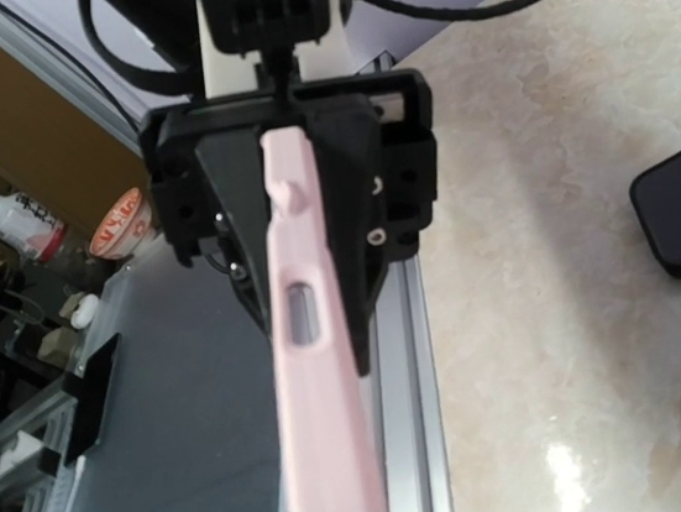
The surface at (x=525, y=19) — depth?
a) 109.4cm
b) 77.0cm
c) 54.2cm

c)

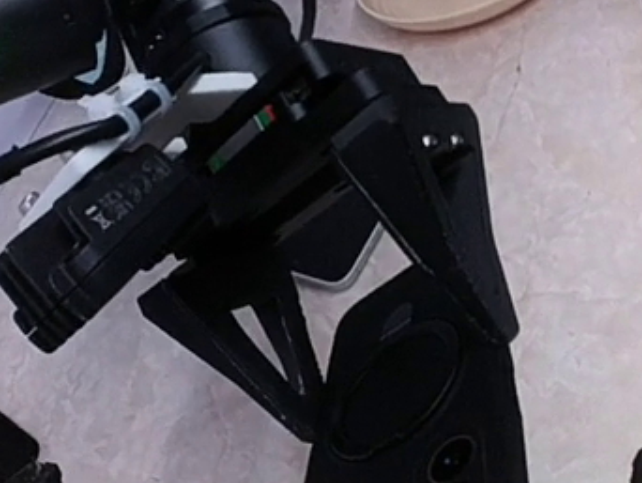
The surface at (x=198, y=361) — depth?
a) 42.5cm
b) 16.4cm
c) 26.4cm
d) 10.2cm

a)

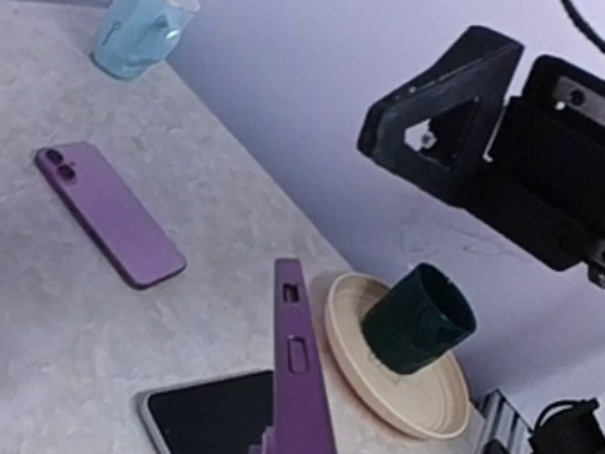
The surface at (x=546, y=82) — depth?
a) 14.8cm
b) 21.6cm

b)

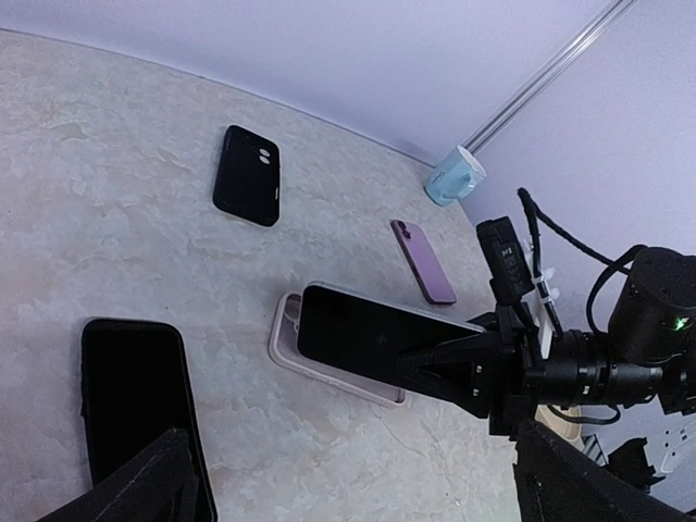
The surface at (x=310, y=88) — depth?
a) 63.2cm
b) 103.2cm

a)

